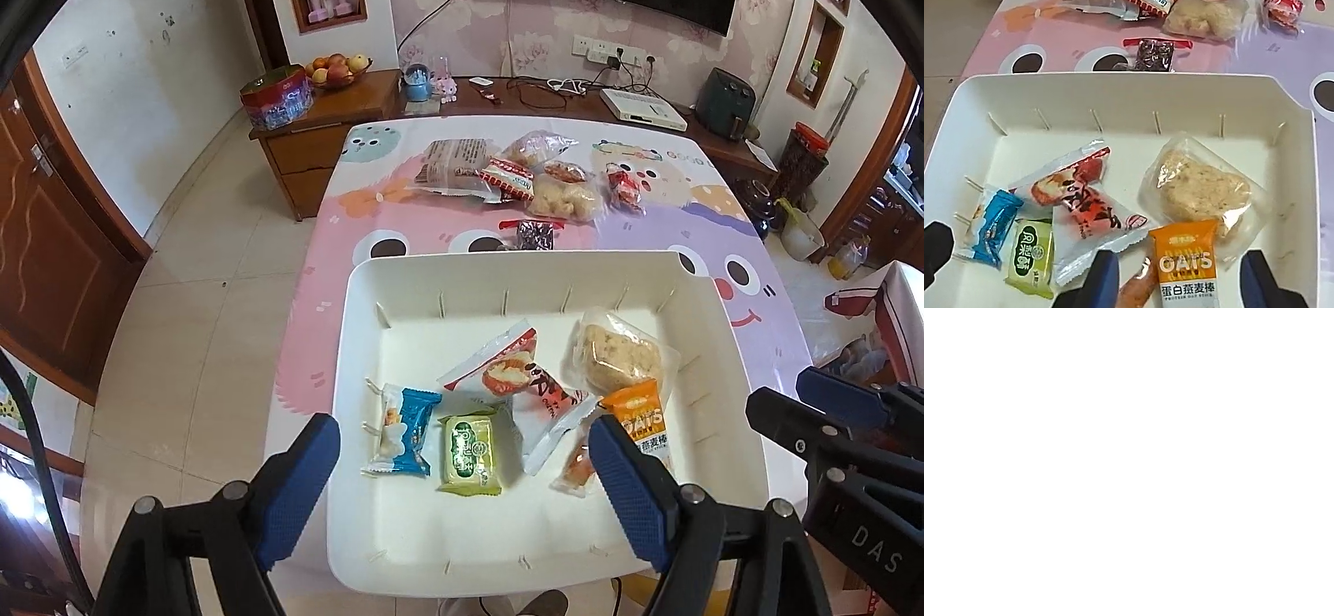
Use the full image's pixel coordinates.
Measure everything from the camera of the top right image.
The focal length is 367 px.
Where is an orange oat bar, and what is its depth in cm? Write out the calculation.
Pixel: (1191, 291)
Endpoints: (1160, 303), (1218, 296)
Size in pixels = sqrt((1218 - 1160)^2 + (303 - 296)^2) = 58 px
Physical size: about 4.2 cm
Distance = focal length * physical size / size in pixels = 367 * 4.2 / 58 = 26.6 cm
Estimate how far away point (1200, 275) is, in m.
0.26
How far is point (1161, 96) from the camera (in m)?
0.30
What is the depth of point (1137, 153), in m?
0.34
